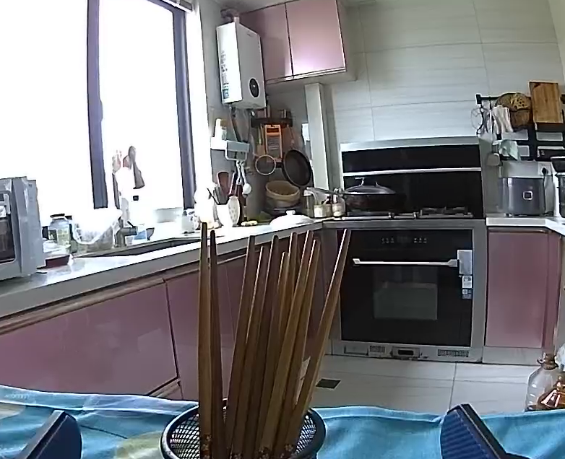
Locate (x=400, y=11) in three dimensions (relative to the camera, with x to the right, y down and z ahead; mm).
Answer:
(825, -1543, 2761)

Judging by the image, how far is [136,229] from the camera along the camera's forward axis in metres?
1.813

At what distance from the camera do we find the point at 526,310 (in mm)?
2099

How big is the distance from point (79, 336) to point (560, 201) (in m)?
2.069

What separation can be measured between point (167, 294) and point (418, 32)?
2.484 metres

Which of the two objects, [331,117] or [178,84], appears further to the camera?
[331,117]

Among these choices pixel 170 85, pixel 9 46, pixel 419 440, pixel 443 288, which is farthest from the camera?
pixel 170 85

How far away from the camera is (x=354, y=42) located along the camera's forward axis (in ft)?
9.561

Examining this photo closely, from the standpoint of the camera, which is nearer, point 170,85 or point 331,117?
point 170,85

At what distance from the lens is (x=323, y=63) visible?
108.22 inches

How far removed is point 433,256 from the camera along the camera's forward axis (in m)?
2.287

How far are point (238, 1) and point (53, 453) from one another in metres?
3.126

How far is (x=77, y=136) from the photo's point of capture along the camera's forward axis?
1813 mm

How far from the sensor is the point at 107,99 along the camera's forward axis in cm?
201.0

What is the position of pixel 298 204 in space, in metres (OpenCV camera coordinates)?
(0.110, -0.169, 2.999)

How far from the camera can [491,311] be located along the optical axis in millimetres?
2176

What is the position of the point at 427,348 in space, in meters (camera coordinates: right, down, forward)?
(0.825, 0.653, 2.346)

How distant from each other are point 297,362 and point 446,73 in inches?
114.02

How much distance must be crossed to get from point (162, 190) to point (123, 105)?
1.772 ft

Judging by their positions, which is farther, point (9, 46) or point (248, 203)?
point (248, 203)

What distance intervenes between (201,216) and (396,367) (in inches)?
55.05

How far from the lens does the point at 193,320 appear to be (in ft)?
4.504

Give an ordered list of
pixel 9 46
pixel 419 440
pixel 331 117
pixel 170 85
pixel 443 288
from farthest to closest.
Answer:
pixel 331 117 > pixel 170 85 > pixel 443 288 > pixel 9 46 > pixel 419 440
